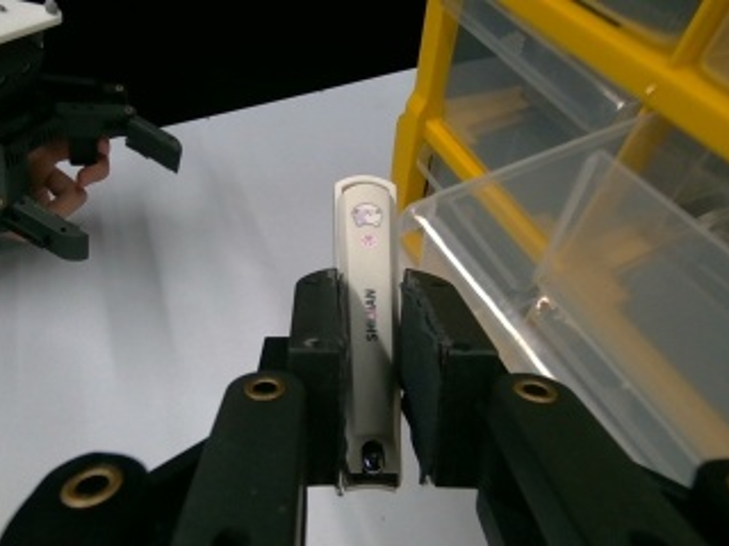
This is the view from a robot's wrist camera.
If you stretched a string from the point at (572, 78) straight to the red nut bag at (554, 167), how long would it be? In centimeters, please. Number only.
Not visible
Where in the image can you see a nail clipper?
(367, 342)
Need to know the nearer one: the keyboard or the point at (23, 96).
Not in view
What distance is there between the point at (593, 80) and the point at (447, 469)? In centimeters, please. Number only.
17.4
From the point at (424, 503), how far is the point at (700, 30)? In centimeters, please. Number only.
25.0
